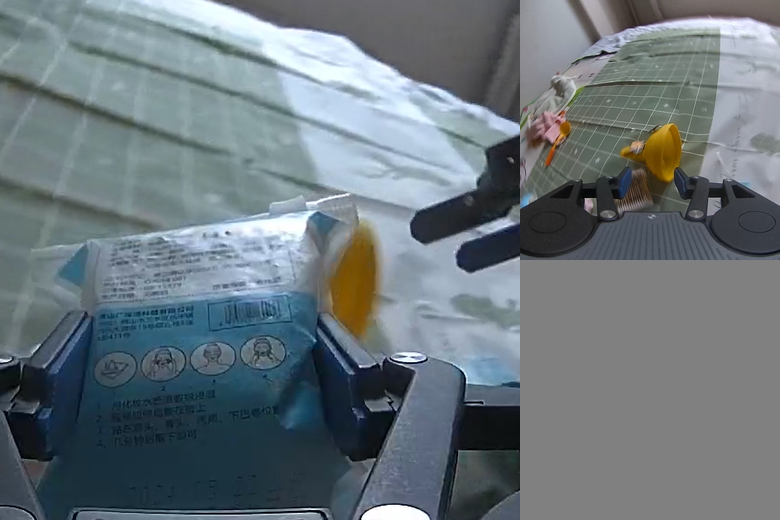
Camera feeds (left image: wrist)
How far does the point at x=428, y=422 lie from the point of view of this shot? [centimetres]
roughly 9 centimetres
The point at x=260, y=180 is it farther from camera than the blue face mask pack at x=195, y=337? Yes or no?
yes
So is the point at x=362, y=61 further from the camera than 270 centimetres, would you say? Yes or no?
no
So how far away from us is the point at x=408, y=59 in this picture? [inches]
roughly 88 inches
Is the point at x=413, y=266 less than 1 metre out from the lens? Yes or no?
yes
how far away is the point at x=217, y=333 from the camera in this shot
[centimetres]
roughly 13 centimetres
